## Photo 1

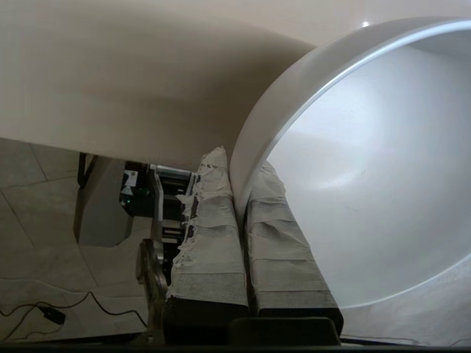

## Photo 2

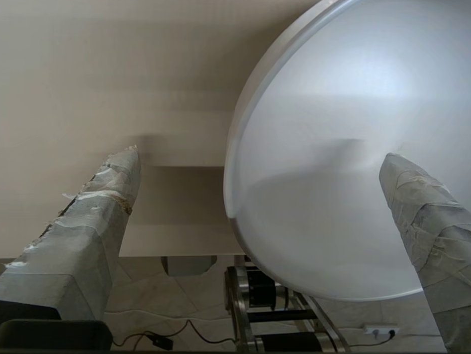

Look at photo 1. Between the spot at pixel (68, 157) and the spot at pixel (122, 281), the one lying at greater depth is the spot at pixel (122, 281).
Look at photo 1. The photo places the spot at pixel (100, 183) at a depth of 95.6 centimetres.
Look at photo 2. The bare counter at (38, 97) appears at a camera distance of 14.5 centimetres.
